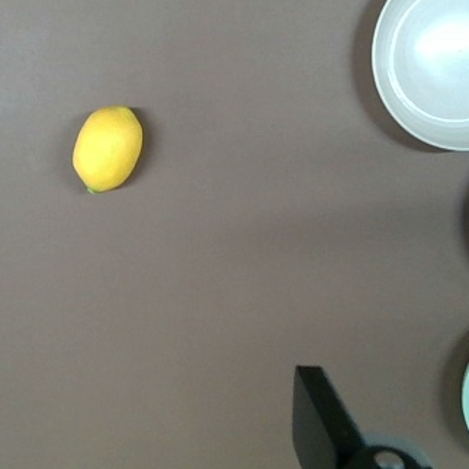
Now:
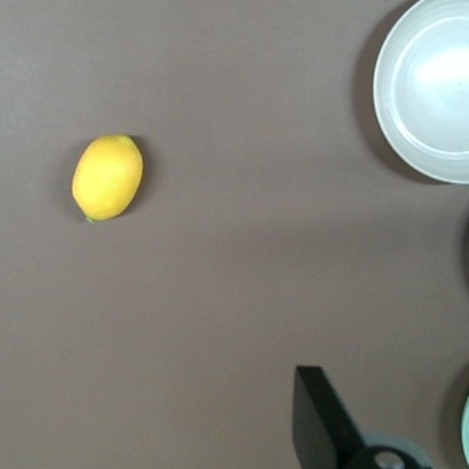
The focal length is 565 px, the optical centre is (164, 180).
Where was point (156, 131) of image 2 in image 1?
[155, 102]
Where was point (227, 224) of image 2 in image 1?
[227, 194]
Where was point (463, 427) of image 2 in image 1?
[464, 393]
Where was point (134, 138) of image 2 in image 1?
[134, 110]
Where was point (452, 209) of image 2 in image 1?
[453, 176]
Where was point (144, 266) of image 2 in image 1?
[146, 237]
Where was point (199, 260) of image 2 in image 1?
[200, 231]
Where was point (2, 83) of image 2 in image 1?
[2, 57]
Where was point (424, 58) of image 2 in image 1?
[424, 25]
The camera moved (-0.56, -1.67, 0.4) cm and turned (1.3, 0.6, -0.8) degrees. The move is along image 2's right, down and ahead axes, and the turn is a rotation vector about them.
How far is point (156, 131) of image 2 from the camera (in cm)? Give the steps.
In image 1: (155, 102)
Lens distortion: small
Without the rotation = (155, 102) rotated by (-1.3, -0.6, 0.8) degrees = (150, 115)
Shift in y = 115 − 131 = -16 px
Pixels from centre = 115 − 180 = -65 px
Depth = (focal length × move down − pixels from centre × move ahead) ÷ shift = (565 × (-1.67) − (-65) × 0.4) ÷ (-16) = (-943.55 − (-26)) ÷ (-16) = -917.55 ÷ (-16) = 57.3 cm
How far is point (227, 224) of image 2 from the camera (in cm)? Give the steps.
In image 1: (227, 194)
Lens distortion: small
Without the rotation = (227, 194) rotated by (-1.3, -0.6, 0.8) degrees = (221, 208)
Shift in y = 208 − 224 = -16 px
Pixels from centre = 208 − 180 = 28 px
Depth = (focal length × move down − pixels from centre × move ahead) ÷ shift = (565 × (-1.67) − 28 × 0.4) ÷ (-16) = (-943.55 − 11.2) ÷ (-16) = -954.75 ÷ (-16) = 59.7 cm
